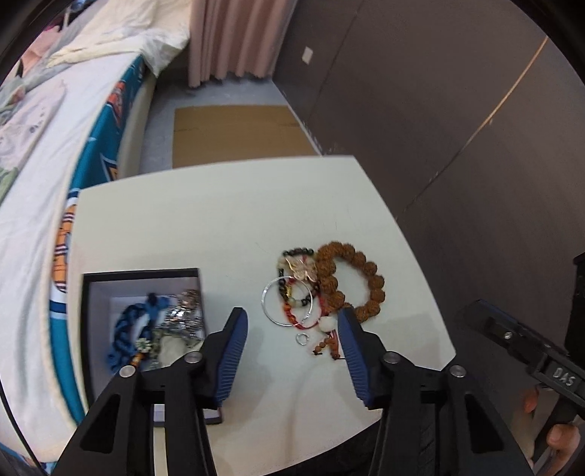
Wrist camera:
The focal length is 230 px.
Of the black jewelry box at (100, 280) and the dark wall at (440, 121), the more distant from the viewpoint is the dark wall.
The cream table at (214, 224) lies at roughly 25.2 centimetres from the camera.
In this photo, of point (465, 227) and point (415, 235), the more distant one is point (415, 235).
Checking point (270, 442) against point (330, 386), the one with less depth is point (270, 442).
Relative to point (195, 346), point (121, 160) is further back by 28.9 centimetres.
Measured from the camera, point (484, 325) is 11.1 centimetres away.
